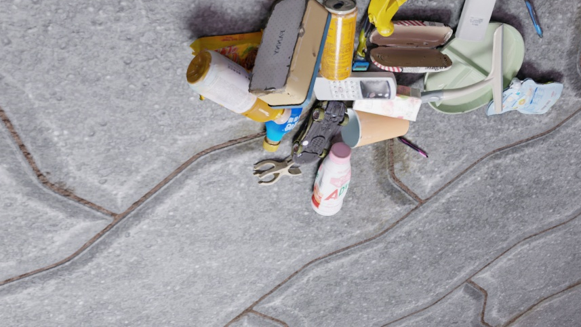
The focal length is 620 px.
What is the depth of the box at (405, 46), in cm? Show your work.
Edge pixels: (369, 37), (449, 39)
True size ≈ 14.4 cm
Apparent size = √((449 - 369)² + (39 - 37)²) = 80 px
Depth = focal length · true size / apparent size = 620 · 14.4 / 80 = 111.6 cm
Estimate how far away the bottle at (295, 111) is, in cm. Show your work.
Edge pixels: (318, 59), (264, 149)
True size ≈ 18.4 cm
Apparent size = √((318 - 264)² + (149 - 59)²) = 105 px
Depth = focal length · true size / apparent size = 620 · 18.4 / 105 = 108.6 cm
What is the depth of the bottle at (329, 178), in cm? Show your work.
Edge pixels: (343, 142), (322, 215)
True size ≈ 15.2 cm
Apparent size = √((343 - 322)² + (215 - 142)²) = 76 px
Depth = focal length · true size / apparent size = 620 · 15.2 / 76 = 124.0 cm
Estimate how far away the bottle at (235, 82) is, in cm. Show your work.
Edge pixels: (189, 63), (288, 117)
True size ≈ 17.8 cm
Apparent size = √((288 - 189)² + (117 - 63)²) = 113 px
Depth = focal length · true size / apparent size = 620 · 17.8 / 113 = 97.7 cm
